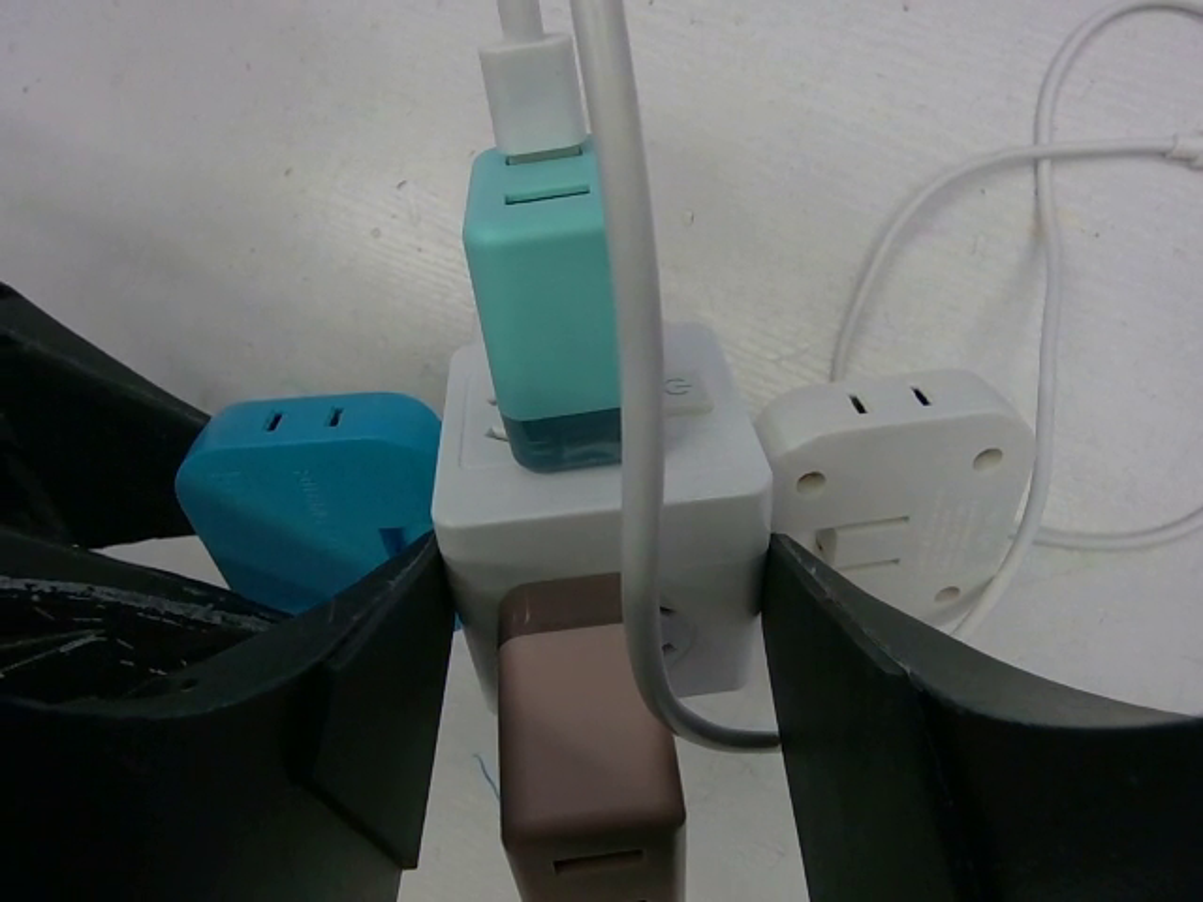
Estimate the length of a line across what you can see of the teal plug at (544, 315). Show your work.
Actual size ≈ 4.9 cm
Endpoints: (526, 162), (562, 468)
Size in the image = √((562 − 526)² + (468 − 162)²) = 308 px
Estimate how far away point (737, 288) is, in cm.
23.6
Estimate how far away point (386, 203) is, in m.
0.256
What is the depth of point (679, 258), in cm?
23.9
